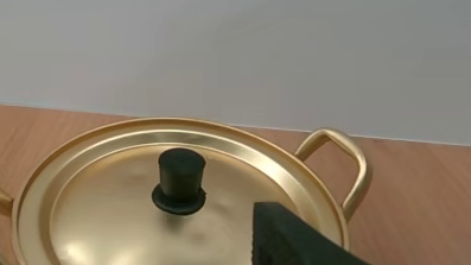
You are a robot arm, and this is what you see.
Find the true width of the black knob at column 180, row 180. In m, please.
It's about 0.020 m across.

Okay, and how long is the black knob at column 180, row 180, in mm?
32 mm or so.

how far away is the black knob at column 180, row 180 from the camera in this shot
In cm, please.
I'd say 21.9 cm.

